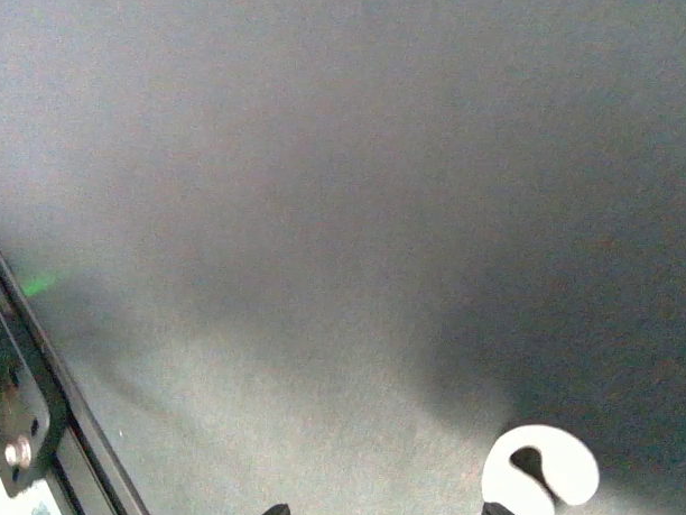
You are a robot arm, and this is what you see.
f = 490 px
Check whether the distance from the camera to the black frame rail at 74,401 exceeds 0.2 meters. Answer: yes
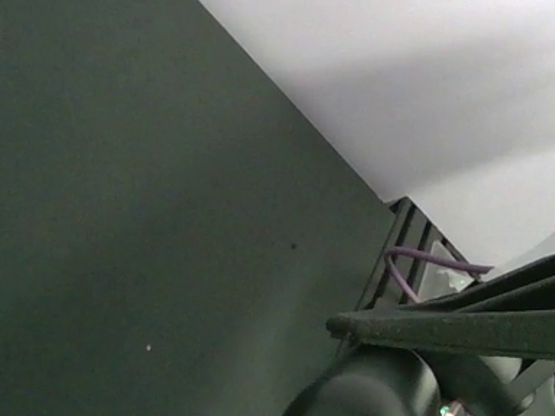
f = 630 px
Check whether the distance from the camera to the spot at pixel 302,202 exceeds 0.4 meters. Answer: yes
